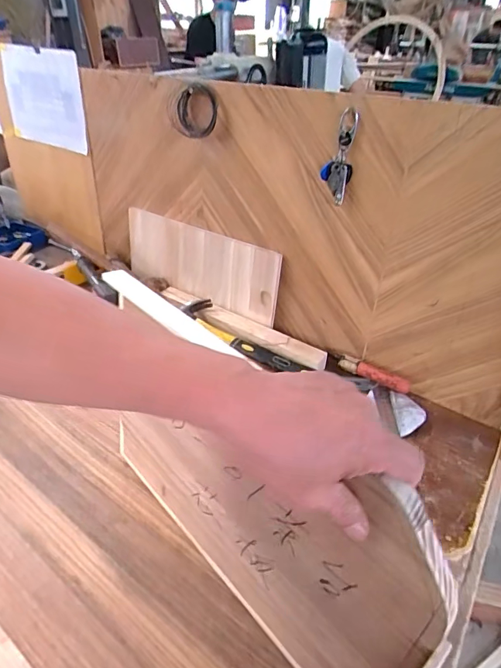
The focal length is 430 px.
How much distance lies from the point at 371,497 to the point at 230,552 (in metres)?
0.225

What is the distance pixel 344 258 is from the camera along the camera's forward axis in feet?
2.615

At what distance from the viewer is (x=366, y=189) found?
70.8 centimetres

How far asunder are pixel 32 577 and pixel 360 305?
0.660 m

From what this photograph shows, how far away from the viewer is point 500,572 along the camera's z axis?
125.4 centimetres

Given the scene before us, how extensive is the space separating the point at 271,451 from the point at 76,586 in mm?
380

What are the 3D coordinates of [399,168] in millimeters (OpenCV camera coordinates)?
(229, -256, 663)

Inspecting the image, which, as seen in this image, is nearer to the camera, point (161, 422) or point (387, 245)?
point (161, 422)

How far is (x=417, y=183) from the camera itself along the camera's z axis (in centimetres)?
66.0

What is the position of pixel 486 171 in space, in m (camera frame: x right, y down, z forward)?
(0.328, -0.226, 0.599)

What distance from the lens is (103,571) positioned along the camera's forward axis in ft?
1.672

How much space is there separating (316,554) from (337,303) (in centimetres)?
56.8

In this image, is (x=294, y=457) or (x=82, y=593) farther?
(x=82, y=593)

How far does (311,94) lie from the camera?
0.688 m

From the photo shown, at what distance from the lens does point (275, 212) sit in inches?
32.32

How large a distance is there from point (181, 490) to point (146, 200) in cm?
73.2

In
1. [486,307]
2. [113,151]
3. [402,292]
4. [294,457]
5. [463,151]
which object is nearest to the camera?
[294,457]

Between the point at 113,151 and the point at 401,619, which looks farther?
the point at 113,151

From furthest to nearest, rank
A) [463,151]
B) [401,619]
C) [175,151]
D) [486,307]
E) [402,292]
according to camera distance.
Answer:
[175,151], [402,292], [486,307], [463,151], [401,619]

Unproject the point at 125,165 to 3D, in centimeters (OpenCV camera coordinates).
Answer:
(-29.2, -39.5, 100.5)

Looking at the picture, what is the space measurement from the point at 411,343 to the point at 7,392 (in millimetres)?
664

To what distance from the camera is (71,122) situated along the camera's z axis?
1.027m

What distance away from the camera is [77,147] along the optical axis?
105.5cm
